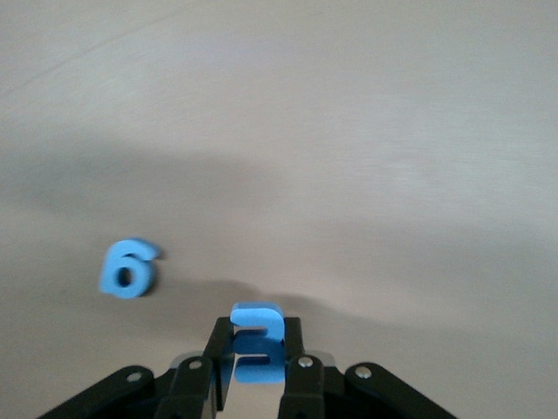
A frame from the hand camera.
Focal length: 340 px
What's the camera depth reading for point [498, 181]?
0.179 metres

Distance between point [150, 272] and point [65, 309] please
0.056 metres

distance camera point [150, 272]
0.183 metres

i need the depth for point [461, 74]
0.171 metres

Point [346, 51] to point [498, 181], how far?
0.106 metres

